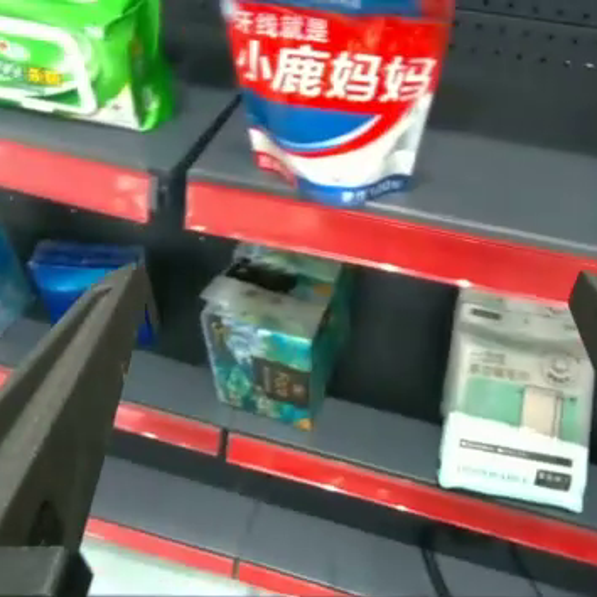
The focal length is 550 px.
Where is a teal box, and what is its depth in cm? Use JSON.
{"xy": [270, 329], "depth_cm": 61.3}
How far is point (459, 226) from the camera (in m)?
0.42
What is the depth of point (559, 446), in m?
0.68
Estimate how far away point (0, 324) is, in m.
0.83
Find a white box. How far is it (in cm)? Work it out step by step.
Position in the image: (515, 397)
Edges: (443, 388), (590, 410)
Apparent span = √((590 − 443)² + (410 − 388)²) = 149 px
Actual span ≈ 18.1 cm
Depth = focal length × actual span ÷ apparent span = 550 × 18.1 ÷ 149 = 66.8 cm
